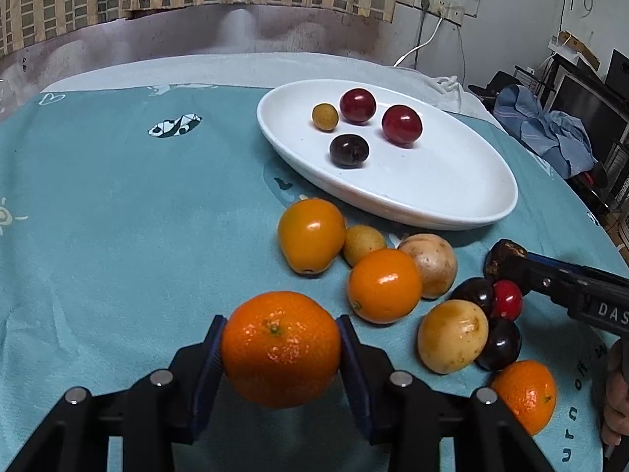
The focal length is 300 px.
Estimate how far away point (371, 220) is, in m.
0.198
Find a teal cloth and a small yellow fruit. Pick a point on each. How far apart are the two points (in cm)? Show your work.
Teal cloth: pixel (93, 243), depth ≈ 16.3 cm
Small yellow fruit: pixel (362, 238), depth ≈ 16.1 cm
Difference across the image ≈ 16.5 cm
Depth difference = 16.3 − 16.1 = 0.2 cm
Distance = √(difference across the image² + depth difference²) = √(16.5² + 0.2²) = 16.5 cm
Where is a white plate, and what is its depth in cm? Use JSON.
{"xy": [453, 182], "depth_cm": 24.3}
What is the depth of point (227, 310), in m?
0.146
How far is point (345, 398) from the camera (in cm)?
12.0
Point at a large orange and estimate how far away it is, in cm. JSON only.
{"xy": [281, 341], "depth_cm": 9.2}
